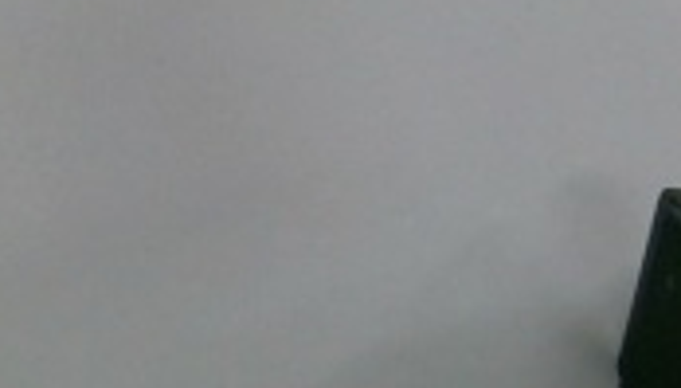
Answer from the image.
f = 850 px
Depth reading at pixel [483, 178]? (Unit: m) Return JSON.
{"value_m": 0.112}
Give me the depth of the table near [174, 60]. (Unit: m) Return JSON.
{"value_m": 0.112}
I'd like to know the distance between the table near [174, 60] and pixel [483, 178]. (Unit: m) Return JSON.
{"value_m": 0.042}
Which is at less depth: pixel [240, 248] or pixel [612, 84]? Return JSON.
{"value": "pixel [240, 248]"}
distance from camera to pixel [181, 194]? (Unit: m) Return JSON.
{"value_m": 0.104}
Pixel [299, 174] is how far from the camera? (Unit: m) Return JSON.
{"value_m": 0.108}
